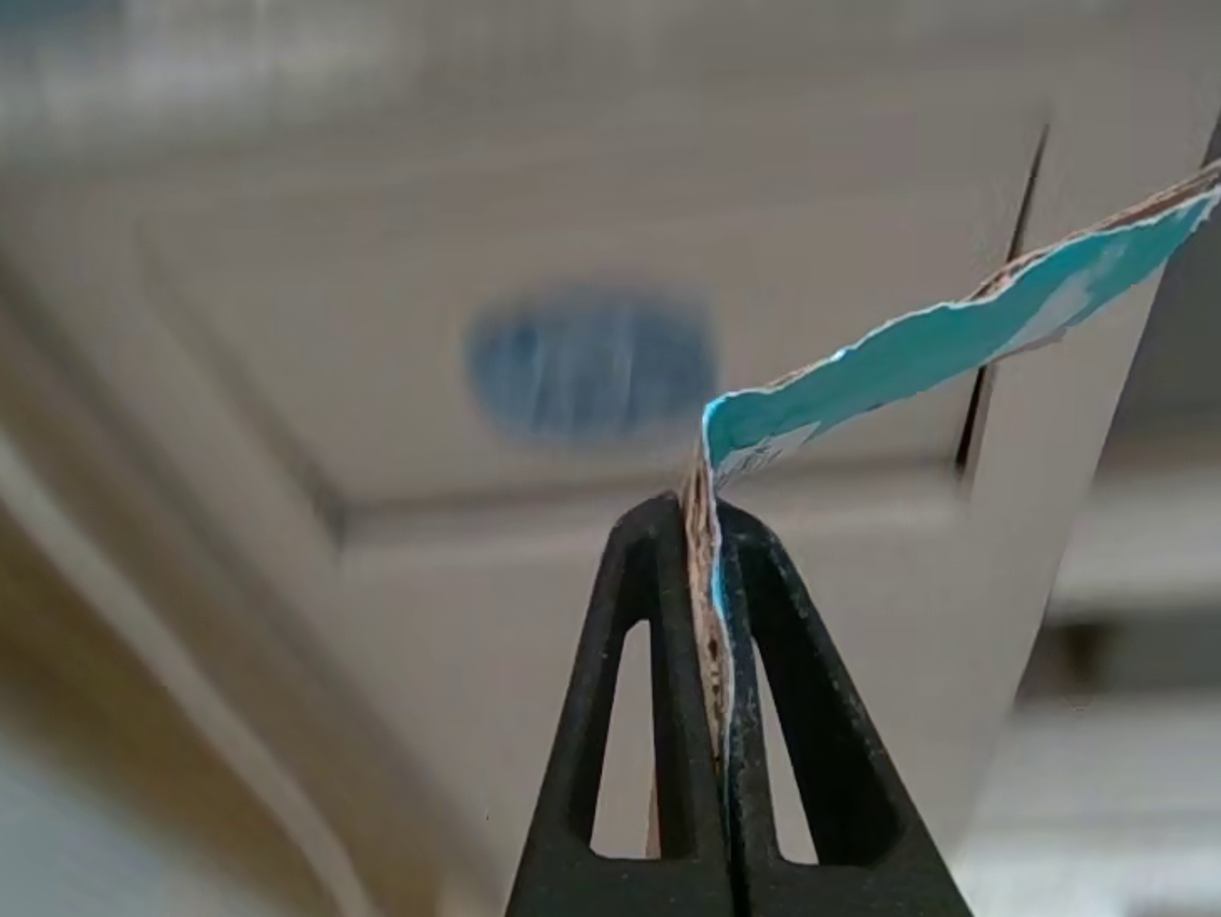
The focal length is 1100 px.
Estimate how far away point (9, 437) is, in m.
0.384
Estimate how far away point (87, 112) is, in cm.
27.7
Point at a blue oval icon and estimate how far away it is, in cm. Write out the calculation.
Location: (591, 358)
Opposite edges: (469, 365), (715, 365)
Span in pixels = 715 - 469 = 246 px
Physical span ≈ 9.6 cm
Depth = focal length * physical span / span in pixels = 1100 * 9.6 / 246 = 42.9 cm
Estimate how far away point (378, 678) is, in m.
0.638
